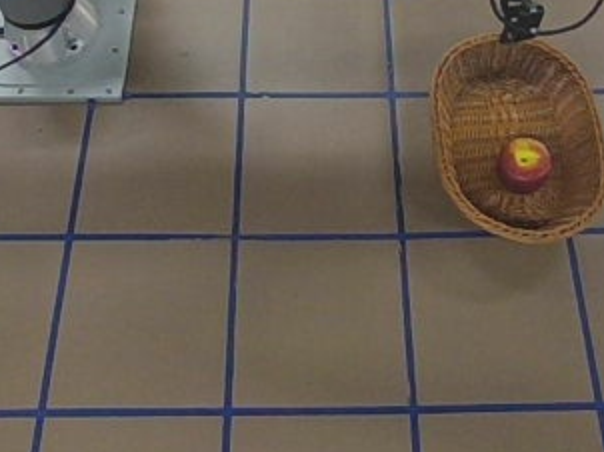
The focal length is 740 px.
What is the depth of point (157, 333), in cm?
100.0
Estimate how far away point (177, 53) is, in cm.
122.6
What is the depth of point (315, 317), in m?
1.006
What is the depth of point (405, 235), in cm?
106.3
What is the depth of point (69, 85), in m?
1.181
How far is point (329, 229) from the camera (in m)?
1.070
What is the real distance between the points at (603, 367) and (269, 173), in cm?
53.2
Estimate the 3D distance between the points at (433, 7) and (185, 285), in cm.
62.3
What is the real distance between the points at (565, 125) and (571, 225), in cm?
18.2
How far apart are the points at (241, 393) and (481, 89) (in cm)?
58.2
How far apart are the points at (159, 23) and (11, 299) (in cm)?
50.3
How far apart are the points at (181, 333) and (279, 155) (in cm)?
29.9
